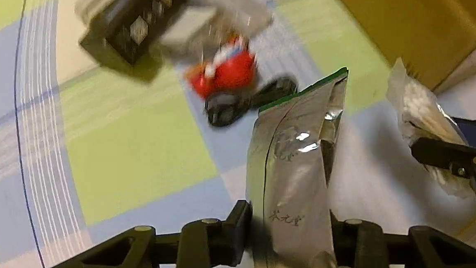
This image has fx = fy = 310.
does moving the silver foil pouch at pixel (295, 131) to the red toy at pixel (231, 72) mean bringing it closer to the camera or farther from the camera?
farther
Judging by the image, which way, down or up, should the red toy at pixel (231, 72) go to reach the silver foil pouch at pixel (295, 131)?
down
